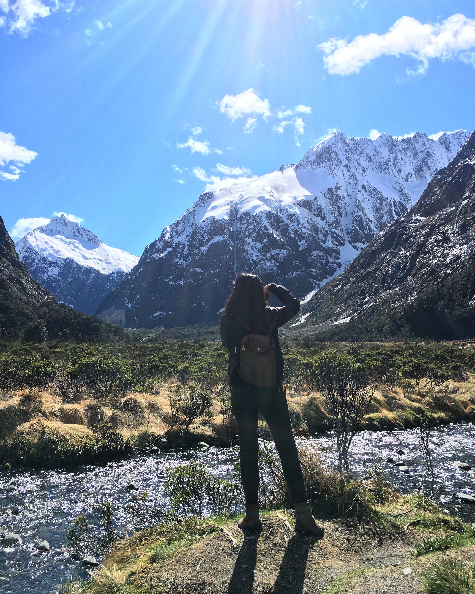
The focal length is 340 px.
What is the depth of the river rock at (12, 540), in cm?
499.6
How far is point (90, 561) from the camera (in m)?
4.379
